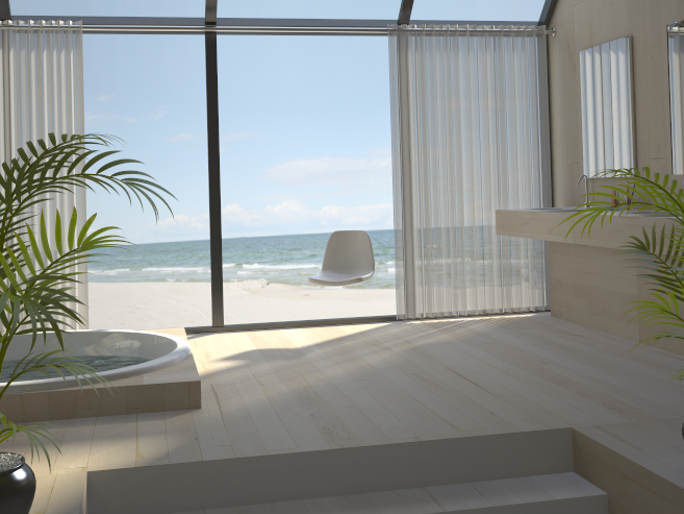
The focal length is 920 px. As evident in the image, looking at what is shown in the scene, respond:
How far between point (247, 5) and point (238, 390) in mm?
12931

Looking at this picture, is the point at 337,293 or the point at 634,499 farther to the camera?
the point at 337,293

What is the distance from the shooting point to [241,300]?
16.7 meters

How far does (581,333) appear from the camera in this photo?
5.91m

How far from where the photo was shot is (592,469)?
354 centimetres

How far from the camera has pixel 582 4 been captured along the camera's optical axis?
617 centimetres

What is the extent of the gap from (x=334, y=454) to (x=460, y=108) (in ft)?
11.8

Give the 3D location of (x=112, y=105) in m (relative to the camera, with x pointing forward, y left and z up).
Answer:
(15.94, 4.00, 2.63)

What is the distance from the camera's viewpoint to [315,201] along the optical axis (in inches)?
658

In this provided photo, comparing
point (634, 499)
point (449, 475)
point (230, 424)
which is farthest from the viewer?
point (230, 424)

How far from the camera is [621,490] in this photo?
131 inches

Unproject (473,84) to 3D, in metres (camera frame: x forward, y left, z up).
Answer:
(6.53, -0.94, 1.23)

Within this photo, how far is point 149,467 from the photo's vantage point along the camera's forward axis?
3349mm

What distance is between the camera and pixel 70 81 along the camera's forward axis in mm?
5919

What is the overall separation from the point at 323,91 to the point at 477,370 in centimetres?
1231

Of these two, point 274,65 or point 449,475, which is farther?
point 274,65

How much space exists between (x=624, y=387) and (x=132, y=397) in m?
2.24

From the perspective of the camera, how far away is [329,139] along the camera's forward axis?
655 inches

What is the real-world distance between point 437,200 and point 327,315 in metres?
10.5

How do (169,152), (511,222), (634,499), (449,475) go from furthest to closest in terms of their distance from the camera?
(169,152) → (511,222) → (449,475) → (634,499)

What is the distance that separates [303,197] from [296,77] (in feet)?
7.15

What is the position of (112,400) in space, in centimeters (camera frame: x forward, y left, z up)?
(410, 100, -62)

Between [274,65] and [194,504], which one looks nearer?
[194,504]
